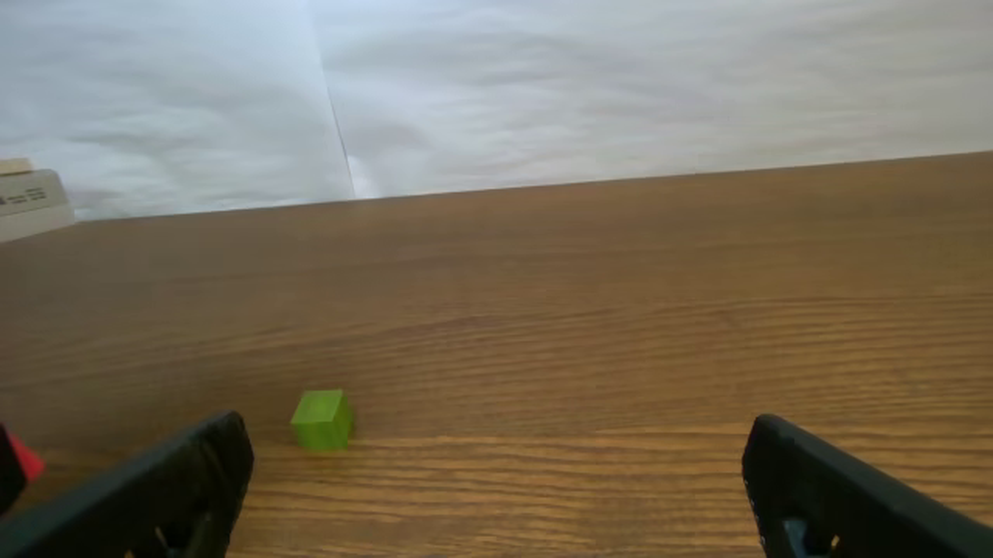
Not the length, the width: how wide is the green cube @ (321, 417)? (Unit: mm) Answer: 35 mm.
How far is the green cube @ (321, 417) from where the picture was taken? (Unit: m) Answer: 0.306 m.
